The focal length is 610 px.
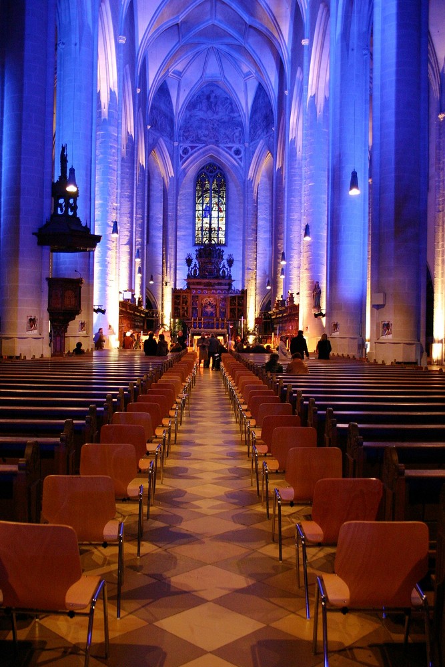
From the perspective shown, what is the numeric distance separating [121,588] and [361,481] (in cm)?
164

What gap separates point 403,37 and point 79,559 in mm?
15531

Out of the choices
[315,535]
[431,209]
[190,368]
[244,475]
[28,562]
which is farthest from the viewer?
[431,209]

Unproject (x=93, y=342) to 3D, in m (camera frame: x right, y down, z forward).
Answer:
(-4.63, 0.32, 21.77)

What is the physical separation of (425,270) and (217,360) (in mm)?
12298

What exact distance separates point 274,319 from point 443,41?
16400 mm

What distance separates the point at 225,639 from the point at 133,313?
28.7 m

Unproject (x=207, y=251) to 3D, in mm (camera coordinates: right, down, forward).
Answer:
(-1153, -6138, 45688)

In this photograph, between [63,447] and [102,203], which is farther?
[102,203]

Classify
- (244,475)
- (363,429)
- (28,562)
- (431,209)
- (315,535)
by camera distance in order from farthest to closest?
(431,209) → (244,475) → (363,429) → (315,535) → (28,562)

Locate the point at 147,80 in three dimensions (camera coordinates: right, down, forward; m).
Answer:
(-4.76, -15.99, 38.41)

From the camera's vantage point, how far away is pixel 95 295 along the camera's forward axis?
25.9 metres

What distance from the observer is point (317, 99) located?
26.9 metres

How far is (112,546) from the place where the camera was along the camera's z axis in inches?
181

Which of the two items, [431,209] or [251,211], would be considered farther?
[251,211]

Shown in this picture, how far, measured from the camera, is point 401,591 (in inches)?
110

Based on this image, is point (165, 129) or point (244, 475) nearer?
point (244, 475)

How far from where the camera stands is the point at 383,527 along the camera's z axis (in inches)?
105

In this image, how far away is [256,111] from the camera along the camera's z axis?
147 feet

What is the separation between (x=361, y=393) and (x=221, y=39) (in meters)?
39.1

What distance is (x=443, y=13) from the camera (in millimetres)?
24531

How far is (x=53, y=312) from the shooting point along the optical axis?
16.7 meters

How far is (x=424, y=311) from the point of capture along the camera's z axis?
1528 centimetres
